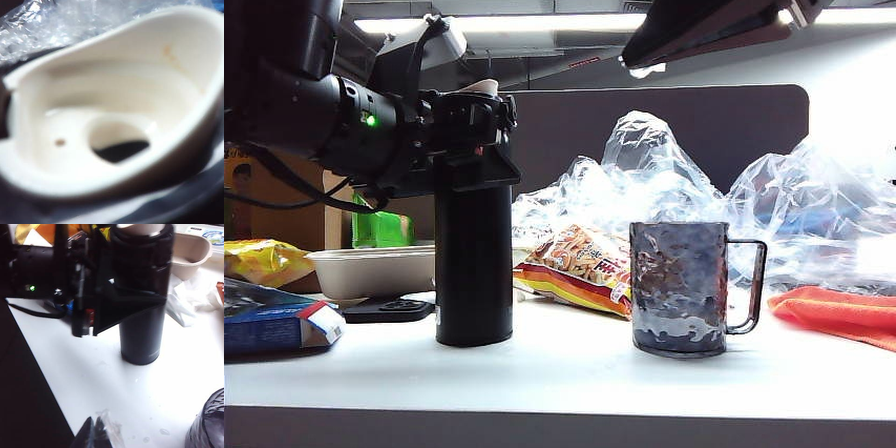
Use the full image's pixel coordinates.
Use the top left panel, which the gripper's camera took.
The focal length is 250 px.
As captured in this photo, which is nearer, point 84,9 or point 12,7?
point 84,9

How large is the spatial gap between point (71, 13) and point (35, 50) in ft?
0.228

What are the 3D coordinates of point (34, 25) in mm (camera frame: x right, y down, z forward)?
(-99, -112, 332)

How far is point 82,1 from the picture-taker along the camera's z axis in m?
0.324

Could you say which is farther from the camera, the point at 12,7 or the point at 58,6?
the point at 12,7

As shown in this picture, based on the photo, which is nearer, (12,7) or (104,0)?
(104,0)

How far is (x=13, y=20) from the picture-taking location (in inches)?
12.69

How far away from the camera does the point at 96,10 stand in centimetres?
33.2

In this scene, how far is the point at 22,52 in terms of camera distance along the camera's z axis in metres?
0.339

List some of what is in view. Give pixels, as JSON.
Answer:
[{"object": "open cream spout", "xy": [126, 112]}]

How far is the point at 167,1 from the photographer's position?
1.035 feet

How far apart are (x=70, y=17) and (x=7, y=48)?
87mm

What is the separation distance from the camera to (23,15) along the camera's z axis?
0.325 m

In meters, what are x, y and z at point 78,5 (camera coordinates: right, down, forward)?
(-0.042, -0.138, 0.325)

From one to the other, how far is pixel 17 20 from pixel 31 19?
0.016 metres

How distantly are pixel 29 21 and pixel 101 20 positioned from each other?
0.091 meters

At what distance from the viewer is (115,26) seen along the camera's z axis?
330mm

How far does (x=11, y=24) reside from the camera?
321 mm
